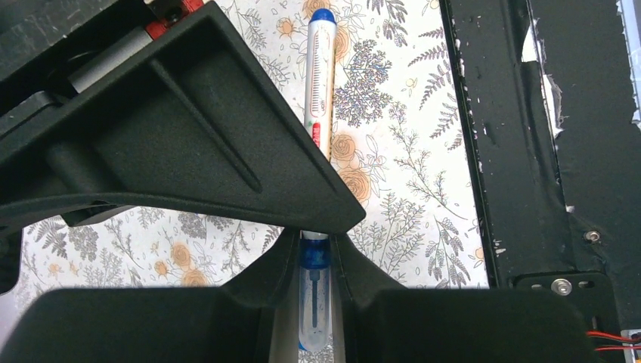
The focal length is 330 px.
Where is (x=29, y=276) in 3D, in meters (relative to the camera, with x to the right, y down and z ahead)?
(-0.462, 0.144, 0.507)

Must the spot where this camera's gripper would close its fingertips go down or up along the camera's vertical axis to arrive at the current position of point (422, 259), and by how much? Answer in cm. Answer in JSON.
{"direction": "down", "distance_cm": 5.4}

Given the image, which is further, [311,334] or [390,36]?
[390,36]

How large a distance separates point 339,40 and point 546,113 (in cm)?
20.1

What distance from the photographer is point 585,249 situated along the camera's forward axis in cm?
27.3

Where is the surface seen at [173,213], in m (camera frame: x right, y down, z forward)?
(-0.188, 0.036, 0.410)

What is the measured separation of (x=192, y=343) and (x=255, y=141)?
0.084m

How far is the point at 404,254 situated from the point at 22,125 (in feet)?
0.986

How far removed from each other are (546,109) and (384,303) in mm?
311

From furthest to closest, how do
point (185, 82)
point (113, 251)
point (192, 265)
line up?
point (113, 251) → point (192, 265) → point (185, 82)

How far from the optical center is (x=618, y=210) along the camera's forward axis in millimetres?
264

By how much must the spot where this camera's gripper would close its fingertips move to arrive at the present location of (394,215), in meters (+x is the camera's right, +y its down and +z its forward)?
(0.075, 0.012, 0.175)

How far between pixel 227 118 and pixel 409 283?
276mm

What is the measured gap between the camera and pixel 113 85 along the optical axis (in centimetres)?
9.0

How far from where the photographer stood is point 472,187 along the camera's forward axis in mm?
301

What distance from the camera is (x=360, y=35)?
321 mm

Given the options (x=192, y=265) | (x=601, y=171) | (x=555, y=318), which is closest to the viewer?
(x=555, y=318)

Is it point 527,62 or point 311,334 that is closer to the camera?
point 311,334

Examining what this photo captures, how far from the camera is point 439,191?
0.310 m

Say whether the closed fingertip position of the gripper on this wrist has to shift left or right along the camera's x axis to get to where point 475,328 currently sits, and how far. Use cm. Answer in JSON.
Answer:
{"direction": "right", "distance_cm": 1.7}

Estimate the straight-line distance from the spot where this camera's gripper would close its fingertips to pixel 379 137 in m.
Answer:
0.195

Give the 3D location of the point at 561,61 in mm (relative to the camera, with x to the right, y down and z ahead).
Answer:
(200, -103, 268)

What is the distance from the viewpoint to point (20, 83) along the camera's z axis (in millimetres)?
89

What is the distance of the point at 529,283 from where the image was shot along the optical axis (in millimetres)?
284

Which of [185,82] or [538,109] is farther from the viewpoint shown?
[538,109]

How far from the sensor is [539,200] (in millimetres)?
283

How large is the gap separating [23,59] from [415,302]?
112mm
